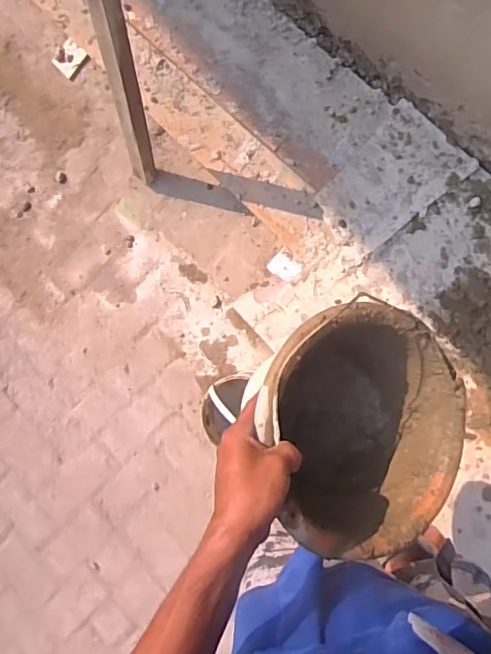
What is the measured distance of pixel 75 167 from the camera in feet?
4.61

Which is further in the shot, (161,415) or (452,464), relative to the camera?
(161,415)

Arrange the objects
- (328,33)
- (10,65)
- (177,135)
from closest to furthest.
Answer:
(328,33), (177,135), (10,65)

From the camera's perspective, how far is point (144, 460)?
52.07 inches

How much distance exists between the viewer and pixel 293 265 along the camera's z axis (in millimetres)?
1247

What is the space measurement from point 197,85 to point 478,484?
1.06 meters

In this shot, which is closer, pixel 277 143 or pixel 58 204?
pixel 277 143

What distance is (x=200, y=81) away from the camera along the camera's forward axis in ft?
3.98

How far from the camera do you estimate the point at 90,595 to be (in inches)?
51.11

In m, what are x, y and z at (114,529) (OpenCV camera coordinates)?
(-0.321, 0.495, 1.311)

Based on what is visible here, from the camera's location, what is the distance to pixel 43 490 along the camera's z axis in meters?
1.33

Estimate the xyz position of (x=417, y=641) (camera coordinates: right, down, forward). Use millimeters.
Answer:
(110, 200, 337)

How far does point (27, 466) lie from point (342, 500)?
958 millimetres

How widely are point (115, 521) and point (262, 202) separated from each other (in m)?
0.86

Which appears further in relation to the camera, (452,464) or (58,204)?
(58,204)

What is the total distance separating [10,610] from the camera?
134.3 centimetres

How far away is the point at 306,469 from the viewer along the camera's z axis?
2.132 ft

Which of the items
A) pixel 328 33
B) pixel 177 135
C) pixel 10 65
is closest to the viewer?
pixel 328 33

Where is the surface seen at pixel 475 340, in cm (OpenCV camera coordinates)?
(45.9, 2.7, 103.3)

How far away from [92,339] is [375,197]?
0.79 metres

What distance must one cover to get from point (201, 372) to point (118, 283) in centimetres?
32.1

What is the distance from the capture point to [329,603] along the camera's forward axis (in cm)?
51.5

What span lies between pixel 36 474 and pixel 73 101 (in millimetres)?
954
